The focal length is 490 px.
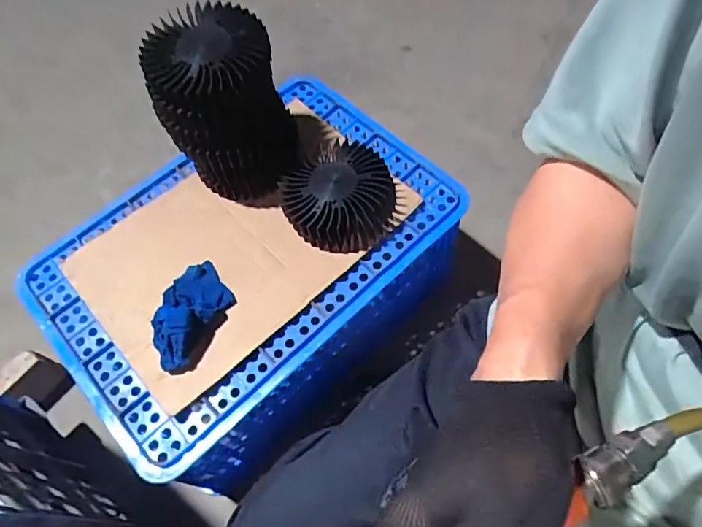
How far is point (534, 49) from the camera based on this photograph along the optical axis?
3.782 ft

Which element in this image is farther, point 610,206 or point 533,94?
point 533,94

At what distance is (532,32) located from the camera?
1.122 meters

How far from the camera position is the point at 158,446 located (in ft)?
1.935

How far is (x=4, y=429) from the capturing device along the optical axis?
23.23 inches

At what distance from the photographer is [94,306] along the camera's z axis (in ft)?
2.183

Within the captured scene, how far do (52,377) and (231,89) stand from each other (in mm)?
579

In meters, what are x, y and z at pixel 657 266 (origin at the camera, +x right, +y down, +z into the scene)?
(0.188, 0.002, 0.300)

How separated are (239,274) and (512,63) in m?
0.856

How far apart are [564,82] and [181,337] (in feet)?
1.607

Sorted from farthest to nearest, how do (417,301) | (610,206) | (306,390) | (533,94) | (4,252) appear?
(533,94) → (4,252) → (417,301) → (306,390) → (610,206)

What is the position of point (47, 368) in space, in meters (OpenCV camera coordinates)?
(-0.501, 0.173, 0.805)

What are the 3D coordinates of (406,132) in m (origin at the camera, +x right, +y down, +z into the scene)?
(0.135, -0.322, 1.197)

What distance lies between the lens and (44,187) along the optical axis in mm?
948

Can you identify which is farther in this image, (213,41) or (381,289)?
(381,289)

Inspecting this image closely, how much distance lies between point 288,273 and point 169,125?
0.248 metres

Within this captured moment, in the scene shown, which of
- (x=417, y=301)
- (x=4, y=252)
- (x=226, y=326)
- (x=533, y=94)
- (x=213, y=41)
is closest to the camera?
(x=213, y=41)

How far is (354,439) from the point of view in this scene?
45.3cm

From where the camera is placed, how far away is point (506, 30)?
105.9cm

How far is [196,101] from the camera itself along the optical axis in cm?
56.9

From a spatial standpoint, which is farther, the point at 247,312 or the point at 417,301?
the point at 417,301

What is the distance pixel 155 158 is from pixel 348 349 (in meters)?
0.657

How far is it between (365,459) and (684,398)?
25.4cm
